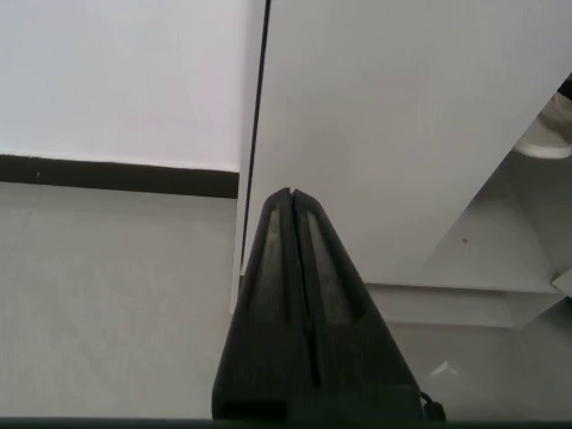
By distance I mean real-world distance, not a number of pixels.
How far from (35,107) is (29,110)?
0.044 feet

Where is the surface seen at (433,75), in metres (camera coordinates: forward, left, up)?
(0.326, -0.120, 0.114)

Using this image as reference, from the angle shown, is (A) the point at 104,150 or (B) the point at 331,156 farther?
(A) the point at 104,150

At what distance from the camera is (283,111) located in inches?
13.45

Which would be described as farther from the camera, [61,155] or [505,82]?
[61,155]

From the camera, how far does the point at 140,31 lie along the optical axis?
1.806 feet

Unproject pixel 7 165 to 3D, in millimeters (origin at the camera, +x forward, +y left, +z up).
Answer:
(694, 526, 94)

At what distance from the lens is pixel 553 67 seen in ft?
1.068

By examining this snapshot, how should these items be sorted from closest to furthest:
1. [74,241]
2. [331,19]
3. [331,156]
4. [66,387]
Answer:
1. [331,19]
2. [331,156]
3. [66,387]
4. [74,241]

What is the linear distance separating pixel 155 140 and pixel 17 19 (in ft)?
0.855

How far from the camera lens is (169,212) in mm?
741

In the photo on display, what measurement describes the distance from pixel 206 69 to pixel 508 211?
1.809 ft

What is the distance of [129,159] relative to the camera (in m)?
0.710

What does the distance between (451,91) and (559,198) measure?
1.328 feet

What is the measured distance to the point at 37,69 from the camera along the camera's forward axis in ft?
1.903

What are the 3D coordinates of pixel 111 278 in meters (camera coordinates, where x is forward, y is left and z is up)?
(0.648, 0.302, -0.110)

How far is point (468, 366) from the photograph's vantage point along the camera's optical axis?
669mm

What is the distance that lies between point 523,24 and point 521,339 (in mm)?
605

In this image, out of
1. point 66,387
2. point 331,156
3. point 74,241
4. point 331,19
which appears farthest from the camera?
point 74,241

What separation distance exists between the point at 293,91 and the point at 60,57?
17.66 inches

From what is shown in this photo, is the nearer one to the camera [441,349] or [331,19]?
[331,19]

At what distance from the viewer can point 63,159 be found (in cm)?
69.9

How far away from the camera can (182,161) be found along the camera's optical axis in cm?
72.1
